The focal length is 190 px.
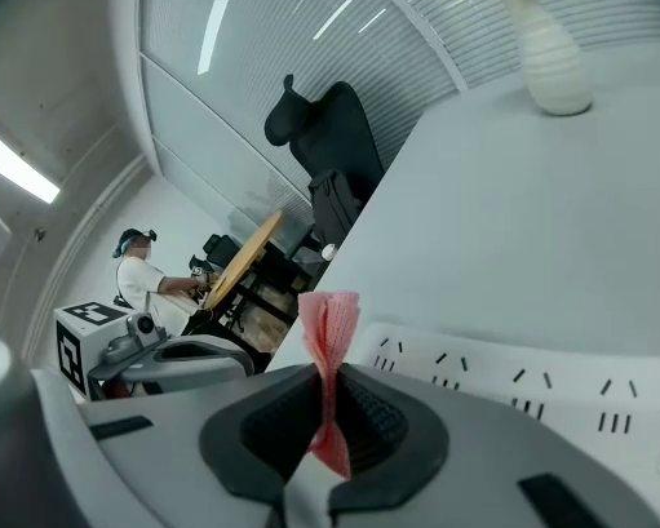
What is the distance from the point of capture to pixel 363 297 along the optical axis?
0.722ft

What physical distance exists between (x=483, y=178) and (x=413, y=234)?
0.372 feet

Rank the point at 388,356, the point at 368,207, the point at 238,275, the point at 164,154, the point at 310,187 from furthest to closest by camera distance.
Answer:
1. the point at 164,154
2. the point at 238,275
3. the point at 310,187
4. the point at 368,207
5. the point at 388,356

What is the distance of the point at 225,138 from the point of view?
118.0cm

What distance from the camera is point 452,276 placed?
15.4cm

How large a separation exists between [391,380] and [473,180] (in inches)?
9.89

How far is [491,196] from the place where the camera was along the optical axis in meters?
0.167

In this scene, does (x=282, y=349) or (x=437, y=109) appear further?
(x=437, y=109)

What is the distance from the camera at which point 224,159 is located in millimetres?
1409

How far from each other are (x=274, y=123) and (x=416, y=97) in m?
0.585

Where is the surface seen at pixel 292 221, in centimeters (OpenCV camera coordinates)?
(-34.6, -39.4, 176.0)

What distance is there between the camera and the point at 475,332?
0.371 feet

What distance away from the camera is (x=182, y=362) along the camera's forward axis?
0.395 feet

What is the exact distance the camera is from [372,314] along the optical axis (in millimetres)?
195

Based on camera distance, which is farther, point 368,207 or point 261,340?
point 261,340

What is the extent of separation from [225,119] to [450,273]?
150.9cm

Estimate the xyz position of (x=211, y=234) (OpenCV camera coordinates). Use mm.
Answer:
(-1997, -508, 2978)
